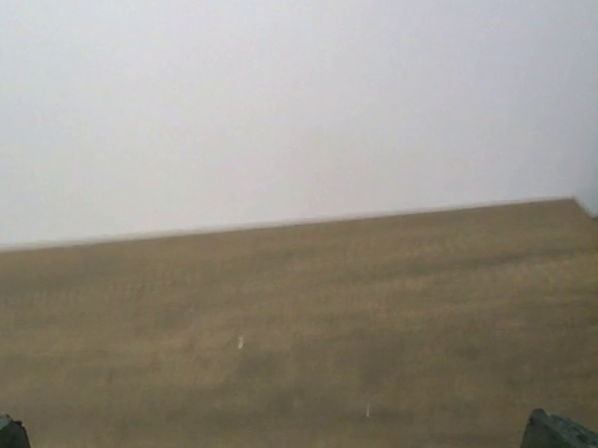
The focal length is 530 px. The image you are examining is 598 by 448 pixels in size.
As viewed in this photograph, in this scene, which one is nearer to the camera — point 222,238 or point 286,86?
point 286,86

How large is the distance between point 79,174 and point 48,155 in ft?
0.103

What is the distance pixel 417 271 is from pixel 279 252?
0.392ft

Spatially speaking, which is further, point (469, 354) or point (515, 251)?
point (515, 251)

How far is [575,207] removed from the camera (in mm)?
495

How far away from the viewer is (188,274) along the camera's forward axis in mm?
451

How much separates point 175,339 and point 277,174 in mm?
184

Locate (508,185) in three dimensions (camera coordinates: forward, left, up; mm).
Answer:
(506, -193, 35)

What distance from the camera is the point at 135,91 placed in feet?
1.464

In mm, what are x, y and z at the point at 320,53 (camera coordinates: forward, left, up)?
(438, -17, 137)

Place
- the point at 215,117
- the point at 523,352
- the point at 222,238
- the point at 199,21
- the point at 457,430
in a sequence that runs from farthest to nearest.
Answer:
1. the point at 222,238
2. the point at 215,117
3. the point at 199,21
4. the point at 523,352
5. the point at 457,430

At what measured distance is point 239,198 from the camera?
50.1 centimetres

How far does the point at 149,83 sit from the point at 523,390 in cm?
35.9

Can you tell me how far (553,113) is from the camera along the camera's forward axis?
0.473 meters

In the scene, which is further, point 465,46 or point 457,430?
point 465,46

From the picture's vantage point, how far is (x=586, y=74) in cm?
45.7

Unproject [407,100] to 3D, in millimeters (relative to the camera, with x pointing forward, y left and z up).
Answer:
(462, -91, 104)

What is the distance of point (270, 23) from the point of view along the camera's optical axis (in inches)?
16.71

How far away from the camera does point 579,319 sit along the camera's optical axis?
36.6cm

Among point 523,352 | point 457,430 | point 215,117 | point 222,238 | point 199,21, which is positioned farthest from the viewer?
point 222,238

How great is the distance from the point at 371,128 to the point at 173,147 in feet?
0.574

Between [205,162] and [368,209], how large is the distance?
159mm

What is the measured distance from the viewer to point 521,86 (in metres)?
0.459
